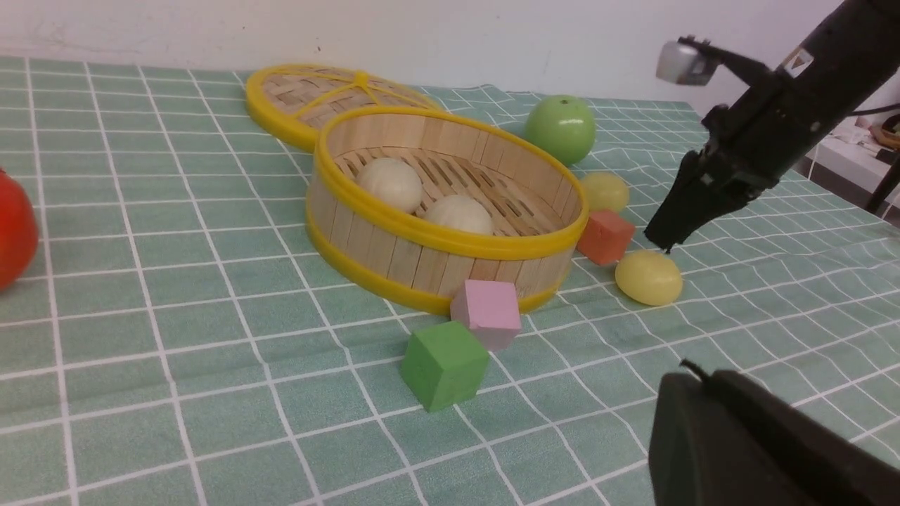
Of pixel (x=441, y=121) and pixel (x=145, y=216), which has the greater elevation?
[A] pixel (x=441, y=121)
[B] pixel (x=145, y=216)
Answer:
A
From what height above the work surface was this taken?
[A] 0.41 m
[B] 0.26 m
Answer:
B
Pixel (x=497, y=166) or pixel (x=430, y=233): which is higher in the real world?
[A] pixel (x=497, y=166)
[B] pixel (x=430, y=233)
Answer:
B
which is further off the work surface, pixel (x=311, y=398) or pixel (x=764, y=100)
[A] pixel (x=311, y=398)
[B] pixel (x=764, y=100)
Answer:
B
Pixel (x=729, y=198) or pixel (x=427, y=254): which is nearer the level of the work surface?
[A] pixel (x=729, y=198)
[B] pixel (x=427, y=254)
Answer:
B
